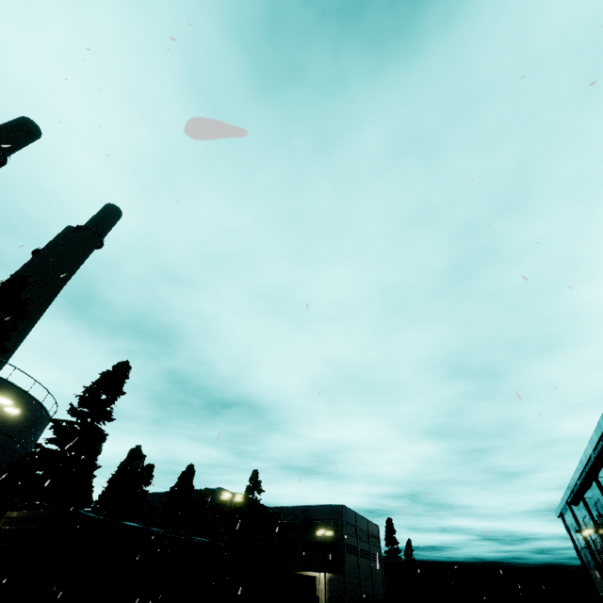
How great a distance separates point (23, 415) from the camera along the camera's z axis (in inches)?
955

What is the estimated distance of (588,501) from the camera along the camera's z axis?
3981cm

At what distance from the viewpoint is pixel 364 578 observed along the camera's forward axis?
5659cm

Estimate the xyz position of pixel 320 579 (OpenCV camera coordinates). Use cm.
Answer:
(283, 4075, 4412)

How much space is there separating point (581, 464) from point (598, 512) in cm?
870

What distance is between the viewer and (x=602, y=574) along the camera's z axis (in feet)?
139

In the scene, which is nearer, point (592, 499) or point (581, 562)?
point (592, 499)

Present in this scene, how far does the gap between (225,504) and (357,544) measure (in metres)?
32.0

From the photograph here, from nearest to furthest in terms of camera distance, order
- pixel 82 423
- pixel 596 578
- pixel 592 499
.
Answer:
pixel 82 423
pixel 592 499
pixel 596 578

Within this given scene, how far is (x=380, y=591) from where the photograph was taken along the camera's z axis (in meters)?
62.1

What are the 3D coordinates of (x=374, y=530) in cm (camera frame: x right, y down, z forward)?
(1671, 5250, 6900)

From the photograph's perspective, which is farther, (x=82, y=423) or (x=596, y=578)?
(x=596, y=578)

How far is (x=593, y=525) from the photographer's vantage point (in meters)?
39.2

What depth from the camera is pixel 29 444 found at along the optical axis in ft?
84.5

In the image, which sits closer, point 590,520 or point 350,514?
point 590,520

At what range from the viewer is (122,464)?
140 feet

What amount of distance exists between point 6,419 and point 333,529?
5339cm

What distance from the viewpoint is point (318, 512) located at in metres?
57.4

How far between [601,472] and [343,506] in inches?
1558

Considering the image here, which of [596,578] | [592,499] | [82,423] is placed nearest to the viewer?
[82,423]

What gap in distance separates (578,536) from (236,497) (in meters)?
57.9

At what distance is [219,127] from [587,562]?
3091 inches

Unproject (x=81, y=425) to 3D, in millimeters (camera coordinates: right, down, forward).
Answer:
(-16794, 9458, 23016)
